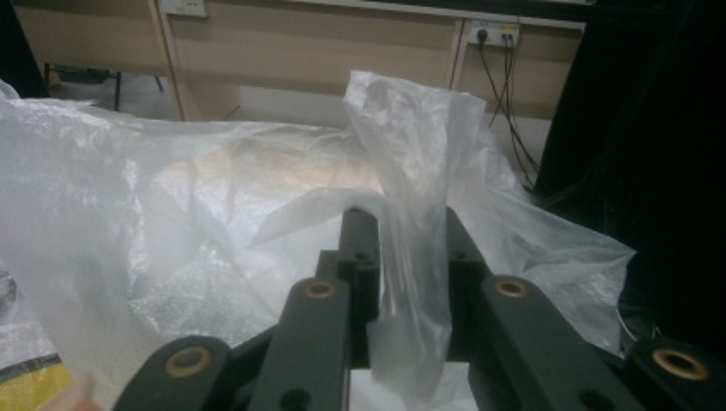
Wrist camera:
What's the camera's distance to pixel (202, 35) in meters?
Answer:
about 1.54 m
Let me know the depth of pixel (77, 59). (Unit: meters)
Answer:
about 1.68 m
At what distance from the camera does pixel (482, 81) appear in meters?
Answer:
about 1.49 m
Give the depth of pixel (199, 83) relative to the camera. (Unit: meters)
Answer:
about 1.82 m
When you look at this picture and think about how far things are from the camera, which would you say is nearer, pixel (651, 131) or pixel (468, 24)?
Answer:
pixel (651, 131)
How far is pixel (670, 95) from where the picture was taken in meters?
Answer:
about 0.94 m
